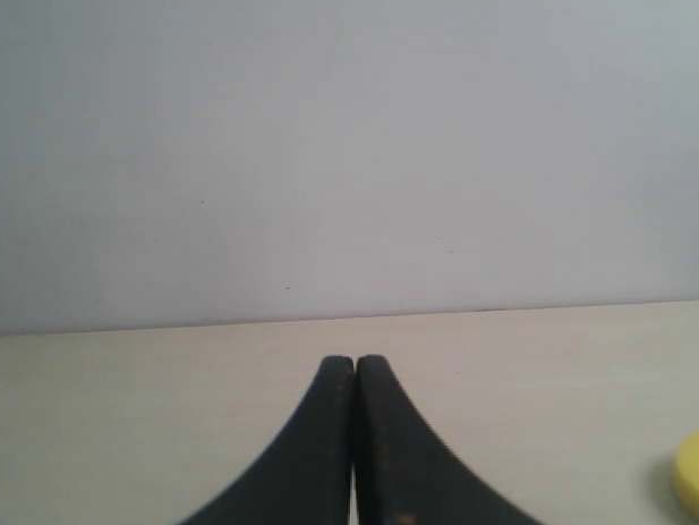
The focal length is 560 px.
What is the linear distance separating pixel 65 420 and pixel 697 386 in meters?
0.61

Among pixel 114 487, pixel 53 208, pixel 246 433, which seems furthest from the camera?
pixel 53 208

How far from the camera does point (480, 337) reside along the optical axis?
659mm

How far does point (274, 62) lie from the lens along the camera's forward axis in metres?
0.62

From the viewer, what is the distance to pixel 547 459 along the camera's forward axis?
45.8cm

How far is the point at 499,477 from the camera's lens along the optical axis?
0.44 metres

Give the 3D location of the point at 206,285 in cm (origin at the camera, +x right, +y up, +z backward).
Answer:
(-18.6, -2.9, -73.1)

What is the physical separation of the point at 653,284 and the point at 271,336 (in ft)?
1.57

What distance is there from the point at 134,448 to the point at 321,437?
48.9 centimetres

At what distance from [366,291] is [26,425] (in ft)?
1.30

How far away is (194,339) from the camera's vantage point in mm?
709

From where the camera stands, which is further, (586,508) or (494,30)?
(494,30)

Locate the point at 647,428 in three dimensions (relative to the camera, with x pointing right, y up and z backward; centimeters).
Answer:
(25.5, -14.1, -48.8)

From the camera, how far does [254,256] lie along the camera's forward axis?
71.2cm

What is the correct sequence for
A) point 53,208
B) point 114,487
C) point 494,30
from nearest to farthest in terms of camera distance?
point 114,487, point 494,30, point 53,208

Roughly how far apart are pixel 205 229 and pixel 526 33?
436mm

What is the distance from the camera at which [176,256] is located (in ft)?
2.35

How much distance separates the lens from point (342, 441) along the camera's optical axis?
0.09 meters

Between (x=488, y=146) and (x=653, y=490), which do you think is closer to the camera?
(x=653, y=490)

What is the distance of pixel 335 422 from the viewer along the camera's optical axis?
0.09m

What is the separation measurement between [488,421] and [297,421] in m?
0.46

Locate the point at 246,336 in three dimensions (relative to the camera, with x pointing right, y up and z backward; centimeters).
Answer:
(-13.0, -9.2, -70.8)

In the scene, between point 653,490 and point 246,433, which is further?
point 246,433
